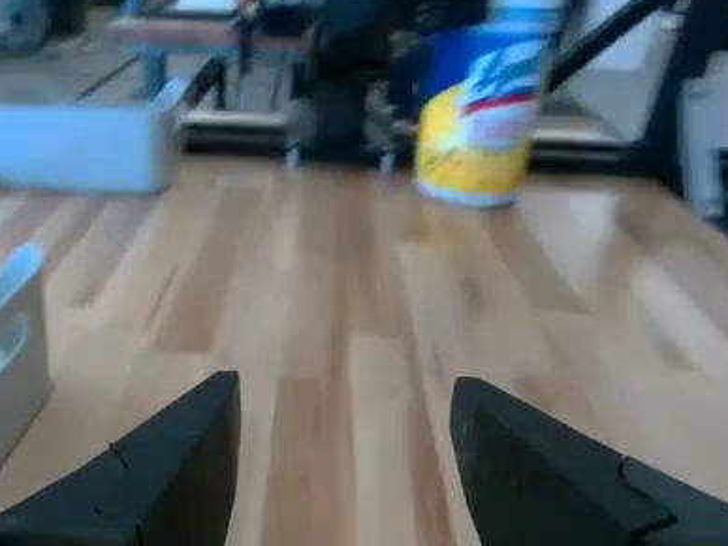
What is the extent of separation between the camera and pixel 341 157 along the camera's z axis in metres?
0.704

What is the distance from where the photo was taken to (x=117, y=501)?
0.194 feet

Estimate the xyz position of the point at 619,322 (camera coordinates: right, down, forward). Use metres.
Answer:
(0.182, 0.037, 0.455)

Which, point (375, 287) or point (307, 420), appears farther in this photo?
point (375, 287)

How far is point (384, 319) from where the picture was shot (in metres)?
0.430

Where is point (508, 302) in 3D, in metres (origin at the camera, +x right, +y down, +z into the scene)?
(0.106, 0.022, 0.466)

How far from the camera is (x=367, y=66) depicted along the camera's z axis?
66.6 centimetres

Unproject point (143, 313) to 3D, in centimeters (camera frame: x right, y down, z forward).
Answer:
(-15.3, 2.8, 41.0)

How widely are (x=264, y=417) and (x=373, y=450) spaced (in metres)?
0.064

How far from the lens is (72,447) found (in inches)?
11.77

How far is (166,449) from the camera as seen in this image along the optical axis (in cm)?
7.2

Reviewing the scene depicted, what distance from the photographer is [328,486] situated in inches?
11.64

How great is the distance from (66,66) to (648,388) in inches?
181.61

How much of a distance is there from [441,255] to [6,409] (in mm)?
353

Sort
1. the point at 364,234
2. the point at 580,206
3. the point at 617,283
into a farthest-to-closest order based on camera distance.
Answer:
the point at 580,206 > the point at 364,234 > the point at 617,283

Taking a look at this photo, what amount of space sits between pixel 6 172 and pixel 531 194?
0.531 metres

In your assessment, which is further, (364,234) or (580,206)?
(580,206)

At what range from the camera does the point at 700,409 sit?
37.7 cm

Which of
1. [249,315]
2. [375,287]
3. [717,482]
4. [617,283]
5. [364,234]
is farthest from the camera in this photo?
[364,234]

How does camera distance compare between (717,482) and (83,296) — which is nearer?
(717,482)

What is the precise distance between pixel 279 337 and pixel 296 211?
8.00 inches

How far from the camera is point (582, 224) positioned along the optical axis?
60.7cm

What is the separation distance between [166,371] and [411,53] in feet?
1.367
